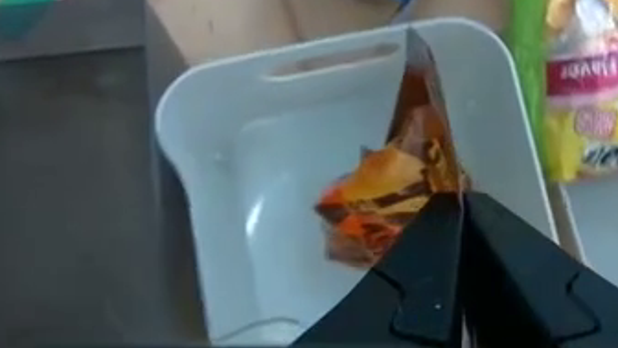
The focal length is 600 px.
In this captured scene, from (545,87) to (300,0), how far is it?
14.5 centimetres

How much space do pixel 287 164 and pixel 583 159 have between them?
144 mm

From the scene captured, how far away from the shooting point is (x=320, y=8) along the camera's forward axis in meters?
0.314

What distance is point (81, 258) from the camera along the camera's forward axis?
1.038 feet

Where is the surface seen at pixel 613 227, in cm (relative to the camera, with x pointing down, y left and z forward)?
(2.8, -15.2, 28.3)

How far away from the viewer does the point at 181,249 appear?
311 millimetres

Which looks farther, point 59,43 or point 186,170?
point 59,43

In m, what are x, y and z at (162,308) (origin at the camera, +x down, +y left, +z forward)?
(0.063, 0.068, 0.310)

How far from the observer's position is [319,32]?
1.029ft

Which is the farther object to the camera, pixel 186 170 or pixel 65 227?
pixel 65 227

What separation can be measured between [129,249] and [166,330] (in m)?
0.043

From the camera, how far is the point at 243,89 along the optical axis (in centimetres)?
26.3

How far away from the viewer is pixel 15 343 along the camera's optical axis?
1.037 ft

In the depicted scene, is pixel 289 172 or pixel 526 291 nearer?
pixel 526 291

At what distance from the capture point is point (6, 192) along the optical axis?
32.3 cm

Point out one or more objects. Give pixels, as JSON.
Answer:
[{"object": "small snack packet", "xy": [379, 194]}]

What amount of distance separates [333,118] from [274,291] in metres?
0.089

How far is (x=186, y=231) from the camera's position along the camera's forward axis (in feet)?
1.022
